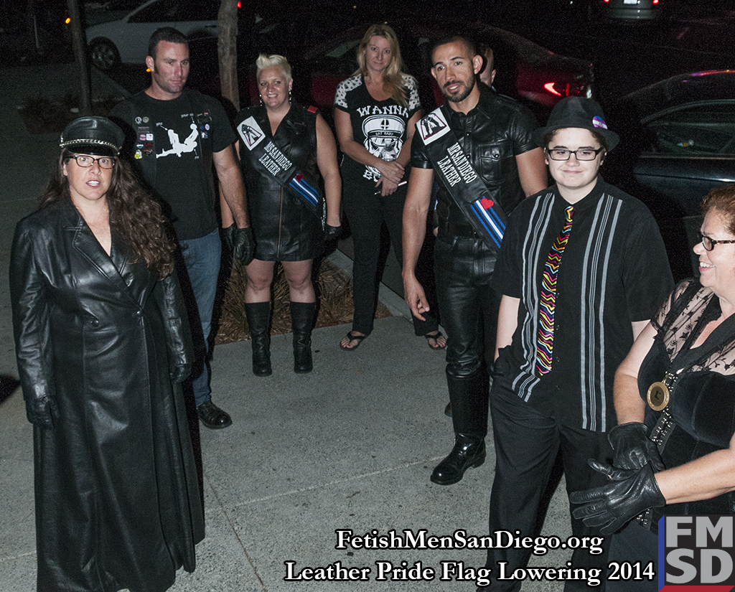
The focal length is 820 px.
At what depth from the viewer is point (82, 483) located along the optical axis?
3283 mm

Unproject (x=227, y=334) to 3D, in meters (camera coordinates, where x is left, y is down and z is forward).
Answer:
(1.07, 0.30, 6.27)

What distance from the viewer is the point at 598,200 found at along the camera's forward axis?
2.97 metres

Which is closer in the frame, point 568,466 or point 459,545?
point 568,466

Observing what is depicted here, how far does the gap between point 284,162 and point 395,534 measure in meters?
2.47

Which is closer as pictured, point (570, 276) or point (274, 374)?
point (570, 276)

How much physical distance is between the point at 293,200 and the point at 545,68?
5656 millimetres

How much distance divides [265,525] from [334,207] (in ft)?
7.61

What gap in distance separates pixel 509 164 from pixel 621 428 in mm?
1911

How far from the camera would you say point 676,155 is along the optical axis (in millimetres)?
6562

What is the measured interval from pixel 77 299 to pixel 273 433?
1.93 m

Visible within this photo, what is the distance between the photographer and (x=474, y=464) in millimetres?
4445

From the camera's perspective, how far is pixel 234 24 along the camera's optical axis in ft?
24.8

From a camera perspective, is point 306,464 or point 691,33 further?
point 691,33

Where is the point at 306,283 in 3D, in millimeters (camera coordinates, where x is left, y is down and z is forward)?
(413, -83, 5562)

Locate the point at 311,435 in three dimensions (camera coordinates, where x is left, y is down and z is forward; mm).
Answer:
(328, 820, 4805)

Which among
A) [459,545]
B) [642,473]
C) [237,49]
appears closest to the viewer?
[642,473]

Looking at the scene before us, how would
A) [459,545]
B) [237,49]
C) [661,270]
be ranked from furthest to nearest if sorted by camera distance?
[237,49], [459,545], [661,270]

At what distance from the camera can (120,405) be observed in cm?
327

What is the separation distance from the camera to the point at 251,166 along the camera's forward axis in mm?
5258

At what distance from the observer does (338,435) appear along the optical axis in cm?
479

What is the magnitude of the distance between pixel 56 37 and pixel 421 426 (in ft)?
66.9

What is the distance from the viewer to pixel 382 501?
4164mm
